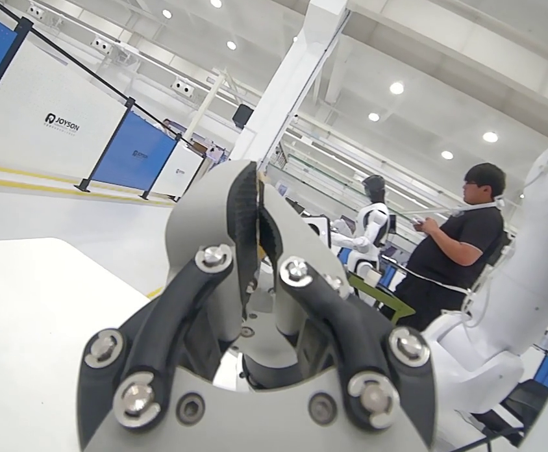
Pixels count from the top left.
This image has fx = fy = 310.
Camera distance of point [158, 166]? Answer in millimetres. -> 4470 millimetres
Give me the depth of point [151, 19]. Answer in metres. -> 5.788 metres
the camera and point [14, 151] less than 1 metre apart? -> no
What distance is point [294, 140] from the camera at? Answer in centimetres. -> 611.0 centimetres
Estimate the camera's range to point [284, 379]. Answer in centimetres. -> 24.5 centimetres
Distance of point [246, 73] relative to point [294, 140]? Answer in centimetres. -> 168.8 centimetres
